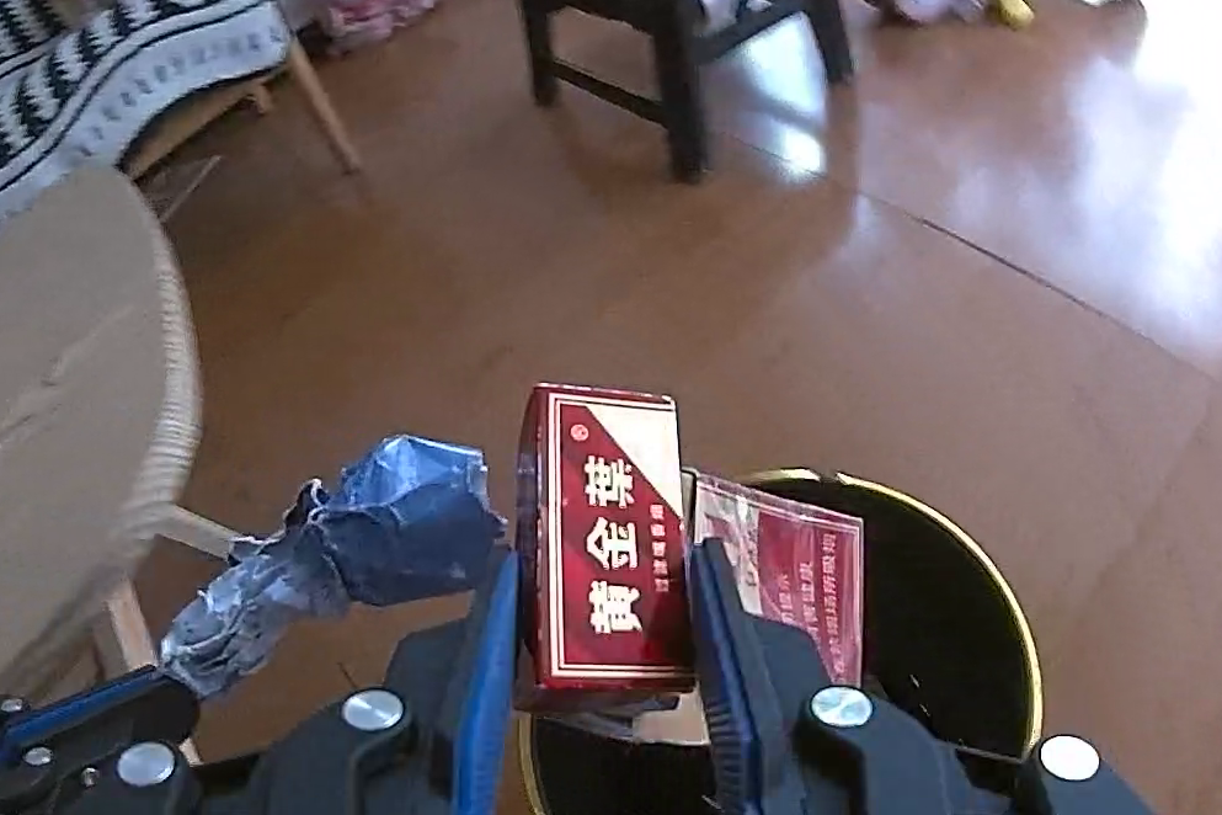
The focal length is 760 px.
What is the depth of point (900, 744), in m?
0.07
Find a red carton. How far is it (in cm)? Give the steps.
Pixel: (599, 529)
Endpoints: (594, 389), (609, 689)
Size in pixels = sqrt((609 - 594)^2 + (689 - 389)^2) = 300 px
True size: about 4.9 cm
Distance from the camera = focal length * true size / size in pixels = 760 * 4.9 / 300 = 12.4 cm
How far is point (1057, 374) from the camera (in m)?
0.66
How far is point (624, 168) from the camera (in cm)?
104.2
